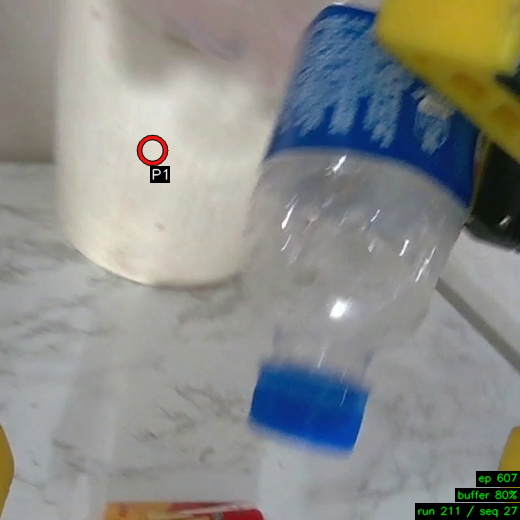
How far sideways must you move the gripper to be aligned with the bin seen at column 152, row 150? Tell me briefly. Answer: Roughly 81 millimeters to the left.
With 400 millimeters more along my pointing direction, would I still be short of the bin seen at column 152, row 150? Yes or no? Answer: no
